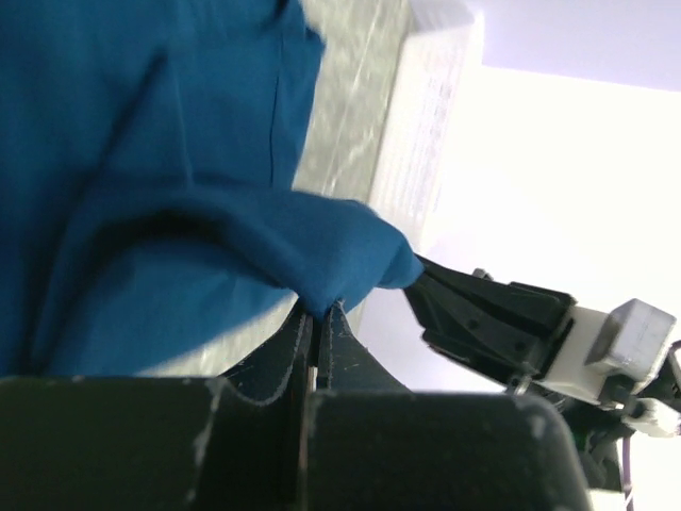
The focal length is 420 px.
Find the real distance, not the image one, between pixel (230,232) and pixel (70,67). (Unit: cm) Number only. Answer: 8.5
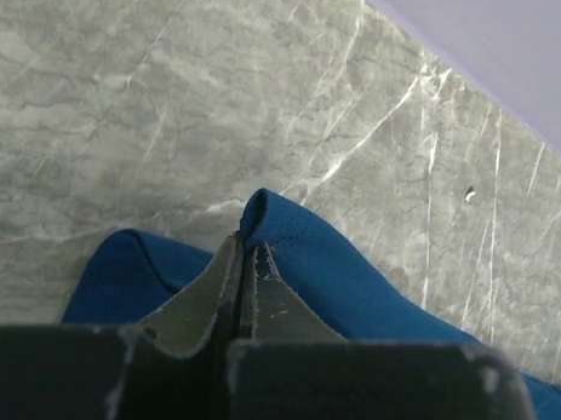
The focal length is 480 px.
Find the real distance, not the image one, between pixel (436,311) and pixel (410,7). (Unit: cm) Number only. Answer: 22.4
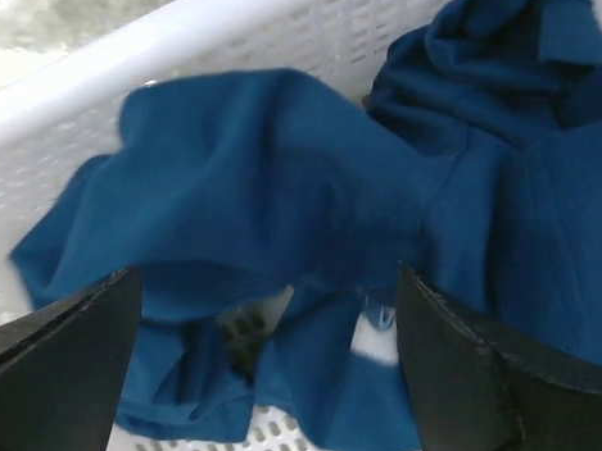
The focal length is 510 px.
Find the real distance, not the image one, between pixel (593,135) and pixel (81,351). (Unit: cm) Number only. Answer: 14.6
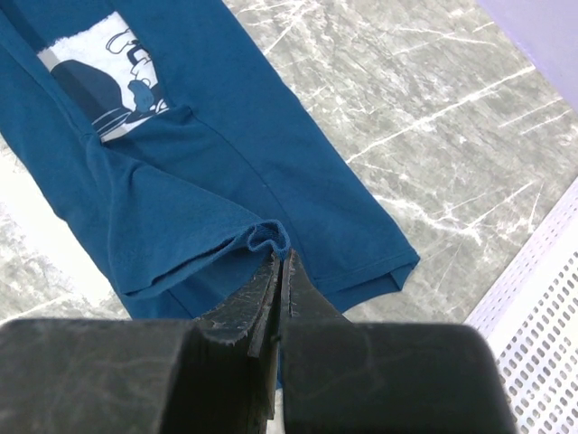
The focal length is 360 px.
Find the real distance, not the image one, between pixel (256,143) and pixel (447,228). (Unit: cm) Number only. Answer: 20.6
